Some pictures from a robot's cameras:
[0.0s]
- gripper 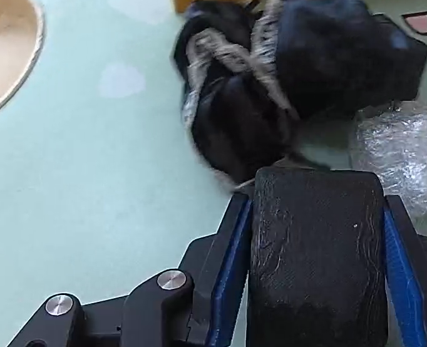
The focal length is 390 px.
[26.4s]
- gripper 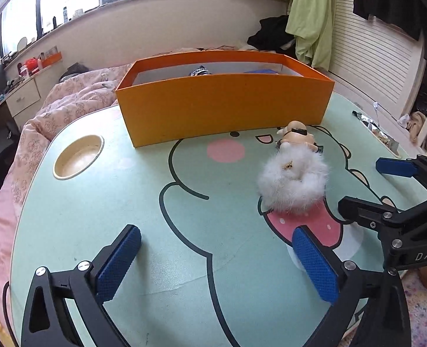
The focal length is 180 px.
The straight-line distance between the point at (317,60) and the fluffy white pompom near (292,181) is 1.101 meters.
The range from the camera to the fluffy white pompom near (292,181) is 0.112 meters.
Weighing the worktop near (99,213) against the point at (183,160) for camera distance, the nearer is the worktop near (99,213).
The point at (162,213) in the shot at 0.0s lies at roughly 0.140 meters from the camera.
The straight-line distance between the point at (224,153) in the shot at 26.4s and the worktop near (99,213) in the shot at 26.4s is 0.123 meters.
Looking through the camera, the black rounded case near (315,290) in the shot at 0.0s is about 0.096 meters away.
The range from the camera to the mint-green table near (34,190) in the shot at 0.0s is 0.145 meters.
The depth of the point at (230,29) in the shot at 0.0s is 0.121 meters.
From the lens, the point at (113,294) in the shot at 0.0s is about 0.130 meters away.
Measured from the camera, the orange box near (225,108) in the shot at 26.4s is 0.164 meters away.
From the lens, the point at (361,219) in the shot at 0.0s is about 0.102 meters away.
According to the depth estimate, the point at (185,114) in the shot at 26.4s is 0.160 meters from the camera.
